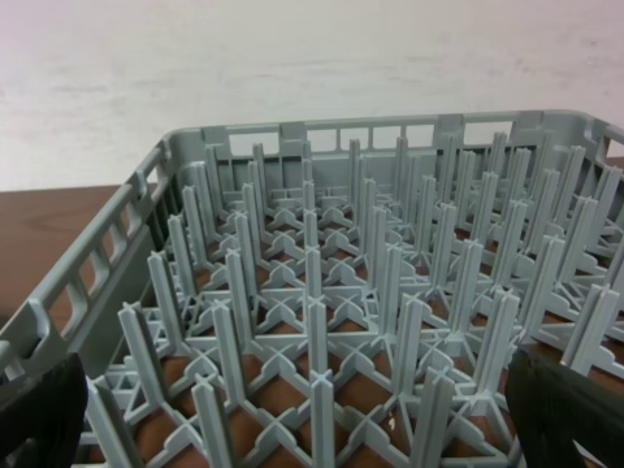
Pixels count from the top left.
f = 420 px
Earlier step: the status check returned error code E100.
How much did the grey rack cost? Can't tell from the photo.
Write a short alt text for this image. Empty grey plastic peg rack on a brown surface, seen from a gripper camera.
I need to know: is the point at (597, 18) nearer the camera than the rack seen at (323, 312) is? nope
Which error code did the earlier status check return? E100
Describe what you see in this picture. An empty grey plastic rack with rows of upright pegs sits on a brown surface in front of a pale wall, with dark gripper fingers at the lower corners.
